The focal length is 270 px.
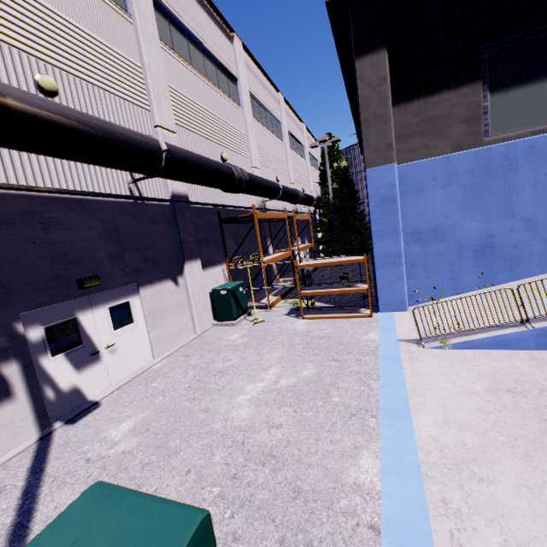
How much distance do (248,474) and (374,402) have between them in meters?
2.59

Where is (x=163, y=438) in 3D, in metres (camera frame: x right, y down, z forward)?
(-2.02, 3.03, 5.04)

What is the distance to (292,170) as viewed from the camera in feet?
80.9

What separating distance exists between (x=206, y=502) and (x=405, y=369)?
4559 mm

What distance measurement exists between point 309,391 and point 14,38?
9.82 meters

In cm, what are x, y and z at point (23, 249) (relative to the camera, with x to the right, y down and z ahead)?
(-520, -51, 568)

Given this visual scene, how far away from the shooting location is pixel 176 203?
9.86 m

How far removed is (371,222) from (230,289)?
581 cm

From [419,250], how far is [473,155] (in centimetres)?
326

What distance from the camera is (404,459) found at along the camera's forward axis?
380cm

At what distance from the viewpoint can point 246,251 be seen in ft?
49.8

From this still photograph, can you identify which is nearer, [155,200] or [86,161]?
[86,161]

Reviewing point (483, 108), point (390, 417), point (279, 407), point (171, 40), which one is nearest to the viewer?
point (390, 417)

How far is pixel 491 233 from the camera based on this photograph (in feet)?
28.7

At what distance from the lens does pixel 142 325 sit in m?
8.38

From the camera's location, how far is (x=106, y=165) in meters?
6.42

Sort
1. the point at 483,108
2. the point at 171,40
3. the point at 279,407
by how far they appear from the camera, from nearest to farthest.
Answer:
the point at 279,407 < the point at 483,108 < the point at 171,40

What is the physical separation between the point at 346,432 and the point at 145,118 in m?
10.6

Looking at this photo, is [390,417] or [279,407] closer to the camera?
[390,417]

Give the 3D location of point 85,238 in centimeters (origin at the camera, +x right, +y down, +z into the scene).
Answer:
(-475, -89, 689)

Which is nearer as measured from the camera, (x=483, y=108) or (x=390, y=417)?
(x=390, y=417)

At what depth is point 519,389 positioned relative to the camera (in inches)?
191

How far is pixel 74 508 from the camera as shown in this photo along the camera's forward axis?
8.30ft
